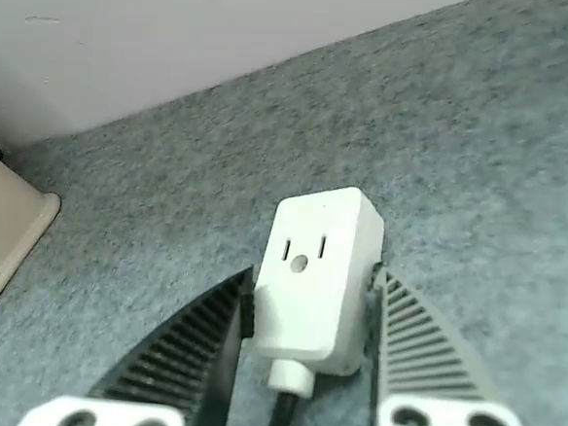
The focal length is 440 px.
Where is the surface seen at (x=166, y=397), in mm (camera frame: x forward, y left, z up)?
(85, 23, -36)

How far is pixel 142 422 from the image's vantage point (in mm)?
72

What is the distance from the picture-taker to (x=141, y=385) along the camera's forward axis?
0.087m

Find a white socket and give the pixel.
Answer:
[317,242]

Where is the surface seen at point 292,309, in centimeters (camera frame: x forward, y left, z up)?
(13.8, -0.3, -3.0)

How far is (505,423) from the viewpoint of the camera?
0.237 feet

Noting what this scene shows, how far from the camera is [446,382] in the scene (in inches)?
3.29

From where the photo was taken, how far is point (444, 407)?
0.244 ft

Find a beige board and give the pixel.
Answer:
[1, 232]

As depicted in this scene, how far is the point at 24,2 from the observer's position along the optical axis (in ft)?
1.015

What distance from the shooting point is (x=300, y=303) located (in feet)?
0.453

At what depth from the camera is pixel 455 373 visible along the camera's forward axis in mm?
86
